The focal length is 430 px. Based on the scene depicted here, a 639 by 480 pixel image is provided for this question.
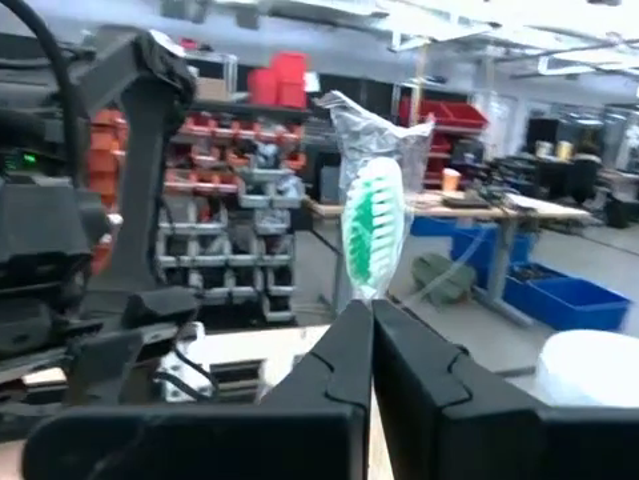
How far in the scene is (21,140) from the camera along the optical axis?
0.238 metres

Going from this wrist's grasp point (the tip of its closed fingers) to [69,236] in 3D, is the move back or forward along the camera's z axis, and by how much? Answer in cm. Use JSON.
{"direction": "forward", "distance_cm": 7.3}

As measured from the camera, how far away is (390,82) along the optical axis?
197.66 inches

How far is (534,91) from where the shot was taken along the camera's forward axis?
523.5 cm

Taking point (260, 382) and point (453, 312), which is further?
point (453, 312)

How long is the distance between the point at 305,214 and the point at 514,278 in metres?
1.650

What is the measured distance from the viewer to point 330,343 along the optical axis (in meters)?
0.078

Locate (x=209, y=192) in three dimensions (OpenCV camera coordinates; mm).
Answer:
(-520, -223, 2045)

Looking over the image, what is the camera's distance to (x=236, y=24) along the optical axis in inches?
183.89

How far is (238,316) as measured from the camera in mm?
2221

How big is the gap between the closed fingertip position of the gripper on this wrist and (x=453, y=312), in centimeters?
294.8

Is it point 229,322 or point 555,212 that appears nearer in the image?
point 229,322

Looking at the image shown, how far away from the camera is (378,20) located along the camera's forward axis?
16.039 feet

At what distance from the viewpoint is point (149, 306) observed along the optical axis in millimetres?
239

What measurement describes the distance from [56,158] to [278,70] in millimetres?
1914

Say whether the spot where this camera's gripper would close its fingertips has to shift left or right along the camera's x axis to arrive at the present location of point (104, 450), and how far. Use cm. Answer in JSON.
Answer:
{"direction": "left", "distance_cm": 3.0}

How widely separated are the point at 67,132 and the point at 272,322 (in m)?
2.060

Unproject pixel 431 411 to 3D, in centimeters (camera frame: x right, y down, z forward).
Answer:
(1.6, 2.4, 6.0)

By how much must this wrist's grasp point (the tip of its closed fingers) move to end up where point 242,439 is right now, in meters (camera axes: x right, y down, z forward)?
(-0.019, -0.003, -0.074)

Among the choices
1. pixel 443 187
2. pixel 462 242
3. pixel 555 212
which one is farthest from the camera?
pixel 462 242

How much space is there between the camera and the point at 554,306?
269.8 centimetres

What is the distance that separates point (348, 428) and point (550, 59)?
20.524ft

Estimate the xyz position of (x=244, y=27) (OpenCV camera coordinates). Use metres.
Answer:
(-0.820, -2.315, 4.690)

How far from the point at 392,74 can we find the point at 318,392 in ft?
17.890

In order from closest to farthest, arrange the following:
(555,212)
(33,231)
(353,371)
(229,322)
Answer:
(353,371) → (33,231) → (229,322) → (555,212)

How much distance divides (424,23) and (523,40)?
1269 millimetres

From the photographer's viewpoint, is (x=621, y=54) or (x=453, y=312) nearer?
(x=453, y=312)
